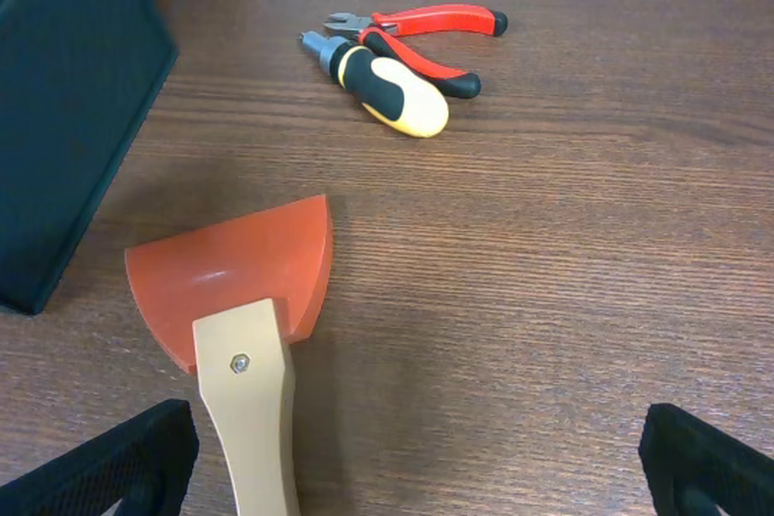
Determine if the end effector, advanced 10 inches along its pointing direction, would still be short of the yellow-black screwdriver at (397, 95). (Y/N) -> N
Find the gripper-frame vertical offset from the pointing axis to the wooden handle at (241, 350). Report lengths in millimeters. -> For the arm to point straight at the wooden handle at (241, 350), its up/down shift in gripper coordinates is 38 millimeters down.
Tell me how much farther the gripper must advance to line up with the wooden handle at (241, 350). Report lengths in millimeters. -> About 78 millimeters, forward only.
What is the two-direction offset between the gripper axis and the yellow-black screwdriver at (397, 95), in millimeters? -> Move 11 millimeters to the left and 48 millimeters up.
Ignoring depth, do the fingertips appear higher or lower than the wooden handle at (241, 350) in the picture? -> The fingertips are lower in the picture.
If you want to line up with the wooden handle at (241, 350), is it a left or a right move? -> The answer is left.
